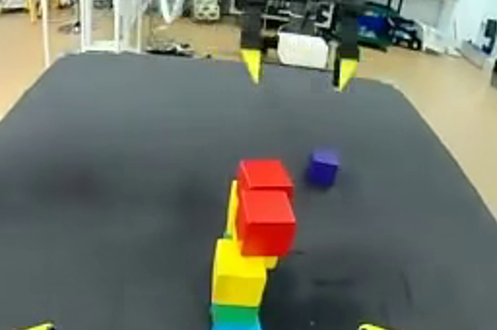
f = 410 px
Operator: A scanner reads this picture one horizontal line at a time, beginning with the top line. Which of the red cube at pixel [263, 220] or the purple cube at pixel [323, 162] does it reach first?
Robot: the purple cube
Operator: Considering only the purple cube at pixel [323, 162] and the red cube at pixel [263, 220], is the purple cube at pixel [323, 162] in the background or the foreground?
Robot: the background
